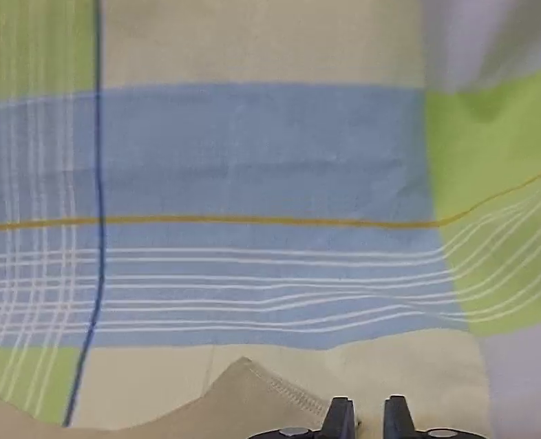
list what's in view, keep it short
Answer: patterned cloth, beige fabric, dark gripper tips
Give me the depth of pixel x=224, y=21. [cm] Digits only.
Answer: 25.6
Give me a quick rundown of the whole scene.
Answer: A cloth printed with blue, green, beige and greyish blocks fills most of the view, crossed by white, dark blue and orange-brown lines. A plain beige fabric with a stitched edge pokes up at the bottom. Two dark gripper tips show at the bottom, right of centre.
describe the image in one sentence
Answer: A close view of a patterned cloth with coloured blocks and stripes, with a plain beige piece of fabric along the bottom edge and dark gripper tips in front.
